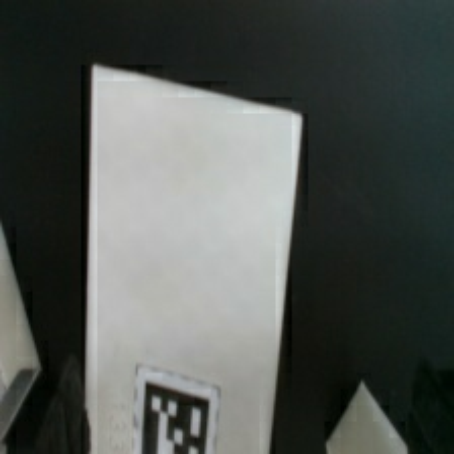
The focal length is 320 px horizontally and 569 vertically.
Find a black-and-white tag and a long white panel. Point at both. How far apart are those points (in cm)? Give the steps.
Black-and-white tag: at (179, 416), depth: about 9.9 cm
Long white panel: at (193, 244), depth: about 9.3 cm
Offset in the image plane: about 3.1 cm
Depth offset = 9.9 - 9.3 = 0.6 cm
Straight-line distance = sqrt(offset in the image plane^2 + depth offset^2) = sqrt(3.1^2 + 0.6^2) = 3.2 cm
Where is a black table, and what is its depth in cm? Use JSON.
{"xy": [375, 203], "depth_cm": 11.6}
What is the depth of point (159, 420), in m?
0.100
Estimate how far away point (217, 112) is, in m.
0.088
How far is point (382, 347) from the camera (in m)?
0.122
